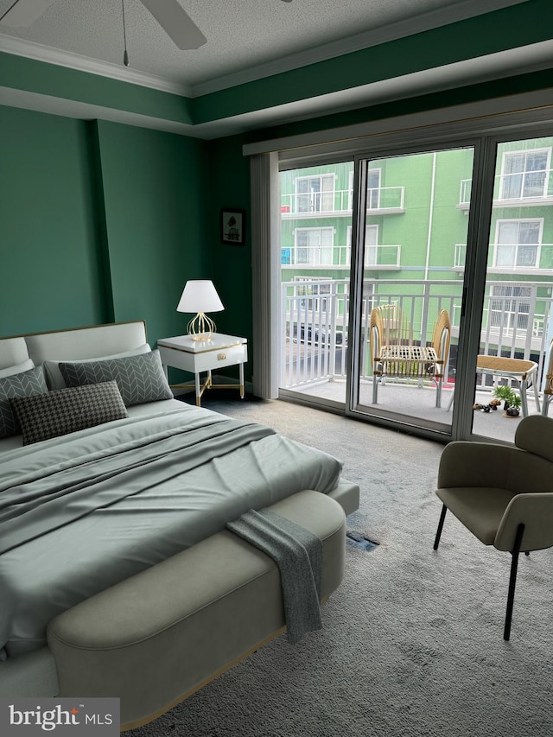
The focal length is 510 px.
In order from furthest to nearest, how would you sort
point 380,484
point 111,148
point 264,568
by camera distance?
point 111,148, point 380,484, point 264,568

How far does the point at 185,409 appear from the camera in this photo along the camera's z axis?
327 centimetres

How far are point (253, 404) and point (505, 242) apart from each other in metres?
2.75

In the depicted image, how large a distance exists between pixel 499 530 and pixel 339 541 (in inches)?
24.7

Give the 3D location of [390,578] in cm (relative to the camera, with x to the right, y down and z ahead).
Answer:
(53, 98, 238)

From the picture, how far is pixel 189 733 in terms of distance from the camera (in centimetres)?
164

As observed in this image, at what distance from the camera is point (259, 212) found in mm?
4648

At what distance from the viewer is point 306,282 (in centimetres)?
540

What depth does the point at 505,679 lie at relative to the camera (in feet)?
6.02

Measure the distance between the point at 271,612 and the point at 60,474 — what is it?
111cm

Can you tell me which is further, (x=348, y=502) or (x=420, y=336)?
(x=420, y=336)

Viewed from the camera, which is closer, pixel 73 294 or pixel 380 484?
pixel 380 484

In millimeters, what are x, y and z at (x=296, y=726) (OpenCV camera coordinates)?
(66, 1162, 1667)

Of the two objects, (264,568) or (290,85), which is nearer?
(264,568)

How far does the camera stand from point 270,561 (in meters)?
1.89

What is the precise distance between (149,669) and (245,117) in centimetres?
392

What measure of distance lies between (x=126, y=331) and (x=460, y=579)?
2.79 metres

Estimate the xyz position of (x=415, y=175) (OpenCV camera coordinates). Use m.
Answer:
(1.43, -1.99, 5.29)

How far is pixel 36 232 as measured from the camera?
13.3ft

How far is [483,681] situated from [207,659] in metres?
0.99

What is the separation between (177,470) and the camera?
235cm

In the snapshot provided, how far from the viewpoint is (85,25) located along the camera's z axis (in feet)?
10.1

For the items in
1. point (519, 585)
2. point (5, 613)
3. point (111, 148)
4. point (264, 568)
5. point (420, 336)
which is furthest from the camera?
point (420, 336)
